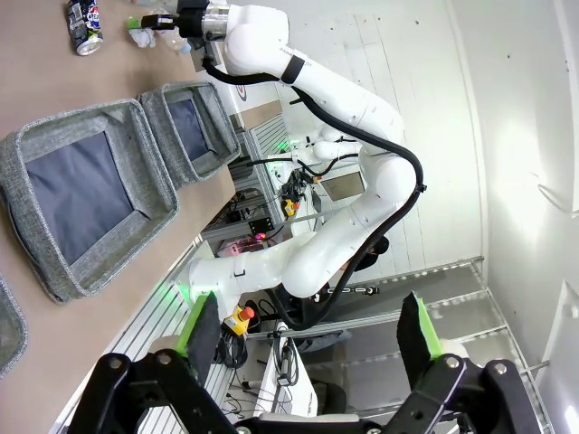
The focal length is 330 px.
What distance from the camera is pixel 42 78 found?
14.27 inches

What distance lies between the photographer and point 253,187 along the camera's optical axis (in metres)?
1.99

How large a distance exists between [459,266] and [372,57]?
2753mm

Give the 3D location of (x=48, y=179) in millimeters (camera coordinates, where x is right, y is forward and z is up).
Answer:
(-340, 366, 60)

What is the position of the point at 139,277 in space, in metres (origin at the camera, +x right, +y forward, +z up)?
(-0.270, 0.533, -0.097)

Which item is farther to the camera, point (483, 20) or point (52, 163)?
point (483, 20)

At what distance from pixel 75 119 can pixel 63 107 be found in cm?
4.6

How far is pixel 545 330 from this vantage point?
6.946 ft

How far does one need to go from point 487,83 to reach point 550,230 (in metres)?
1.49

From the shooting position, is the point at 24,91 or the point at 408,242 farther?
the point at 408,242

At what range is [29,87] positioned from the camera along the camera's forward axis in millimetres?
337

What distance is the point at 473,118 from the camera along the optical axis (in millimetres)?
3060

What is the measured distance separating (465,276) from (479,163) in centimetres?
142.0

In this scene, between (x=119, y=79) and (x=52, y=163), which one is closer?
(x=52, y=163)

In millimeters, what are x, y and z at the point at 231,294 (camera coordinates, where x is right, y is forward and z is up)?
(-173, 899, -202)

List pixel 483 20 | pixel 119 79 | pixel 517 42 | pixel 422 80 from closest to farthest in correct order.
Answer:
pixel 119 79 < pixel 517 42 < pixel 483 20 < pixel 422 80

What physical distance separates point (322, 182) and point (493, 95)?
5.998ft

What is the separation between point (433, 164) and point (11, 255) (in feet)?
12.02

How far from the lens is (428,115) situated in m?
3.14

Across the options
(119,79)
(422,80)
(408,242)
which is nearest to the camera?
(119,79)

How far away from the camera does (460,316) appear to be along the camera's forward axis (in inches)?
125.52

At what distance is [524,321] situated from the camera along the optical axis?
2.56 m

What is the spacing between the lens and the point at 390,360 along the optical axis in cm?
311.4
